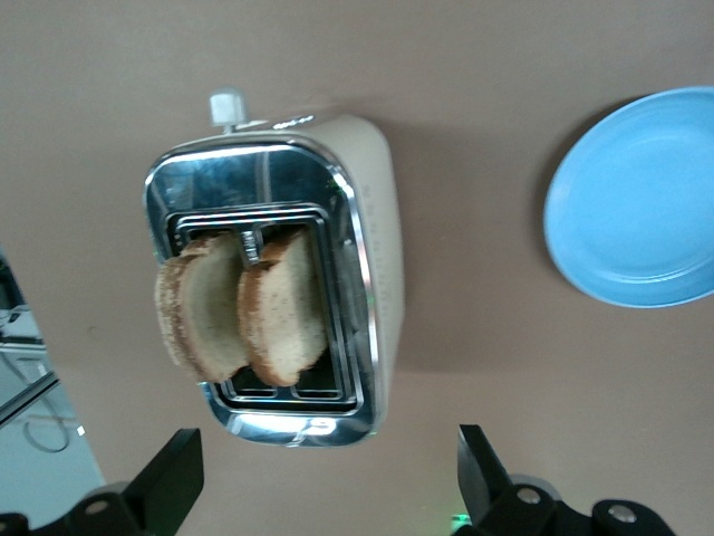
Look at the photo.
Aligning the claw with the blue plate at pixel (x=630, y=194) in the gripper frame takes 25.8 cm right and 11.3 cm up.
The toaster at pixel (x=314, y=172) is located 15.3 cm from the end effector's fingertips.
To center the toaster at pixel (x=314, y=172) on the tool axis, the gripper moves 1.7 cm left and 11.3 cm up.
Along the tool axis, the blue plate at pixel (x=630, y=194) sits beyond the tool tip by 24.1 cm.
